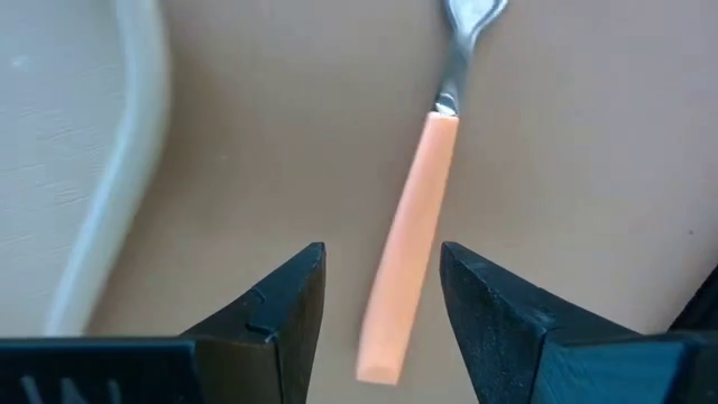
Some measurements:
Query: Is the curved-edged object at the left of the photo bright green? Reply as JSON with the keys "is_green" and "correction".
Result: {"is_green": false, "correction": "The curved-edged object at the left is whitish, not green."}
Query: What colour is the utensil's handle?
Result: The handle is a light peachy orange.
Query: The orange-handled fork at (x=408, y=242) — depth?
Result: ~14.0 centimeters
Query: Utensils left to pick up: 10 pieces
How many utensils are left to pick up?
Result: There are 10 pieces left to pick up.
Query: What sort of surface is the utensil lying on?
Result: A plain, light brown surface
